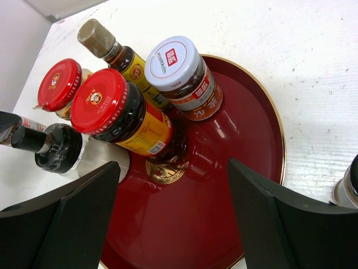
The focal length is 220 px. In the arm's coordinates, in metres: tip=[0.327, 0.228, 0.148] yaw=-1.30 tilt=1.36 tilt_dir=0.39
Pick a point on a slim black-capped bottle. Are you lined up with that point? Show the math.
Slim black-capped bottle: pixel (350, 187)
Spot straight below the gripper: (229, 196)
Gap right in the picture ~ 0.099 m
Gap up in the picture ~ -0.020 m, after correcting for the viewing angle (in raw pixels, the point is above the landing spot)
Picture right, in the arm's axes = (cos(yaw), sin(yaw)) = (cos(-1.30), sin(-1.30)) = (0.267, -0.964)
Picture up, in the arm's axes = (-sin(yaw), cos(yaw)) = (0.964, 0.267)
Move = gap right * picture right + gap up * picture up = 0.099 * (0.267, -0.964) + (-0.020) * (0.964, 0.267) = (0.007, -0.101) m
Target = tip + move = (0.327, 0.228) + (0.007, -0.101) = (0.334, 0.127) m
Length of the move = sqrt(0.007**2 + (-0.101)**2) = 0.101 m
Lined up (within 0.02 m)? 0.101 >= 0.02, so no
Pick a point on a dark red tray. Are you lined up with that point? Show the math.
Dark red tray: pixel (195, 229)
Spot straight below the gripper: (229, 196)
Gap right in the picture ~ -0.044 m
Gap up in the picture ~ -0.034 m
Picture right, in the arm's axes = (cos(yaw), sin(yaw)) = (cos(-1.30), sin(-1.30)) = (0.267, -0.964)
Picture up, in the arm's axes = (-sin(yaw), cos(yaw)) = (0.964, 0.267)
Move = gap right * picture right + gap up * picture up = -0.044 * (0.267, -0.964) + (-0.034) * (0.964, 0.267) = (-0.045, 0.033) m
Target = tip + move = (0.327, 0.228) + (-0.045, 0.033) = (0.282, 0.261) m
Length of the move = sqrt((-0.045)**2 + 0.033**2) = 0.056 m
Lined up (within 0.02 m)? 0.056 >= 0.02, so no
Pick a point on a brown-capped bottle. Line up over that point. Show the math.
Brown-capped bottle: pixel (98, 38)
Spot straight below the gripper: (229, 196)
Gap right in the picture ~ -0.069 m
Gap up in the picture ~ 0.134 m
Picture right, in the arm's axes = (cos(yaw), sin(yaw)) = (cos(-1.30), sin(-1.30)) = (0.267, -0.964)
Picture up, in the arm's axes = (-sin(yaw), cos(yaw)) = (0.964, 0.267)
Move = gap right * picture right + gap up * picture up = -0.069 * (0.267, -0.964) + 0.134 * (0.964, 0.267) = (0.111, 0.102) m
Target = tip + move = (0.327, 0.228) + (0.111, 0.102) = (0.438, 0.330) m
Length of the move = sqrt(0.111**2 + 0.102**2) = 0.151 m
Lined up before moving (within 0.02 m)? 0.151 >= 0.02, so no
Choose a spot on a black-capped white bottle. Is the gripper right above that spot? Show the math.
Black-capped white bottle: pixel (56, 147)
Spot straight below the gripper: (229, 196)
Gap right in the picture ~ -0.155 m
Gap up in the picture ~ 0.050 m
Picture right, in the arm's axes = (cos(yaw), sin(yaw)) = (cos(-1.30), sin(-1.30)) = (0.267, -0.964)
Picture up, in the arm's axes = (-sin(yaw), cos(yaw)) = (0.964, 0.267)
Move = gap right * picture right + gap up * picture up = -0.155 * (0.267, -0.964) + 0.050 * (0.964, 0.267) = (0.007, 0.163) m
Target = tip + move = (0.327, 0.228) + (0.007, 0.163) = (0.334, 0.391) m
Length of the move = sqrt(0.007**2 + 0.163**2) = 0.163 m
Lined up (within 0.02 m)? 0.163 >= 0.02, so no
